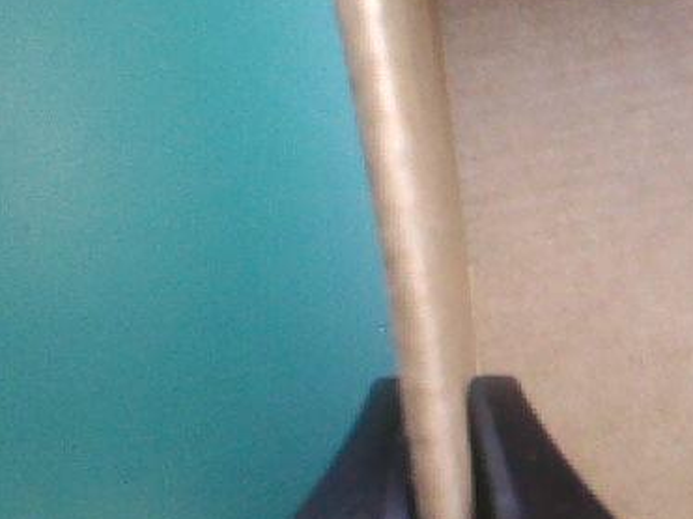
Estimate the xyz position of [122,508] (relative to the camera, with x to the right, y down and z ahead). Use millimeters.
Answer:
(-74, 83, 327)

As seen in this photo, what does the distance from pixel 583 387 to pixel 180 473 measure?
19.7 centimetres

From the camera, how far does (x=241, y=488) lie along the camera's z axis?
0.320m

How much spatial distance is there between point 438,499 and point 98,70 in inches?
12.21

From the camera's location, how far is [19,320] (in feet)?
1.140

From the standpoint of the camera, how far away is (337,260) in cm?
32.9

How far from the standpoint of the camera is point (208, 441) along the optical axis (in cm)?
32.6

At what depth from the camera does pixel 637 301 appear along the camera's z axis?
0.160 metres

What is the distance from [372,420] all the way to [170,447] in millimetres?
237

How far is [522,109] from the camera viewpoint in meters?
0.161

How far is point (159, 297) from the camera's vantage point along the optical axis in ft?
1.119

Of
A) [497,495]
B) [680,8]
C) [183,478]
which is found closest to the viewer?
[497,495]

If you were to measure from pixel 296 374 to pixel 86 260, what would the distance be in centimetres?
8.9

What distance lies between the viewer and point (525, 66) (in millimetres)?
160

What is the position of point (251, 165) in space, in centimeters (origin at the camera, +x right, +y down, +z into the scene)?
(-3.5, -3.5, 34.5)

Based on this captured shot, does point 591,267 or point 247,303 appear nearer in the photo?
point 591,267

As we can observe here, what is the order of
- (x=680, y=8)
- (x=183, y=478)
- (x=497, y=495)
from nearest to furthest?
(x=497, y=495), (x=680, y=8), (x=183, y=478)

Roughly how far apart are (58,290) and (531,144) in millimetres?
232

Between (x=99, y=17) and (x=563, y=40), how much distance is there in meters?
0.257

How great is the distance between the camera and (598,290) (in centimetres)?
16.1

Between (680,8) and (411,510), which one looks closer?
(411,510)

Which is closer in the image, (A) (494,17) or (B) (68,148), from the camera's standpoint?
(A) (494,17)

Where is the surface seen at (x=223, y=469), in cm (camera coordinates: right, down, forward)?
(-4.1, 7.0, 32.3)
